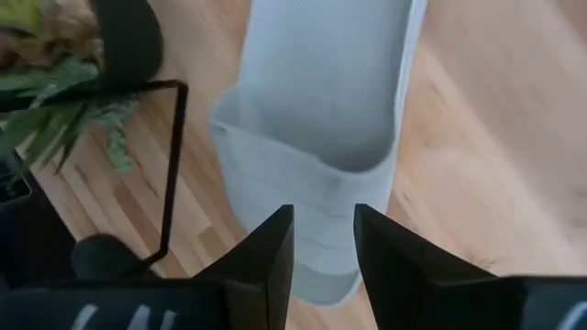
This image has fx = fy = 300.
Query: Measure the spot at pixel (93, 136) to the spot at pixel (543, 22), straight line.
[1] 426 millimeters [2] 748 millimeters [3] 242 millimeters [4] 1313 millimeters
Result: 1
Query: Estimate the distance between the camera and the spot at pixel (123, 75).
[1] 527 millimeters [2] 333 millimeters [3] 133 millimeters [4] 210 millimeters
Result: 4
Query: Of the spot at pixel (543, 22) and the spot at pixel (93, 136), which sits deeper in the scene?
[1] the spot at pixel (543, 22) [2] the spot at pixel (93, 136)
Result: 2
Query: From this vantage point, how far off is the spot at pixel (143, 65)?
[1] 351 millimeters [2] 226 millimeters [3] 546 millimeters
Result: 2
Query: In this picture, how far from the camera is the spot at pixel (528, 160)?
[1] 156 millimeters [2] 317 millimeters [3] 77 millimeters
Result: 1
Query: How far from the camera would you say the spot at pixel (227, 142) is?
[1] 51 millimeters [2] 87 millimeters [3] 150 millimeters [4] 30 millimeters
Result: 3
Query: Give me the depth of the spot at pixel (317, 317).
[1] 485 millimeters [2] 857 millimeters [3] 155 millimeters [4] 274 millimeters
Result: 4
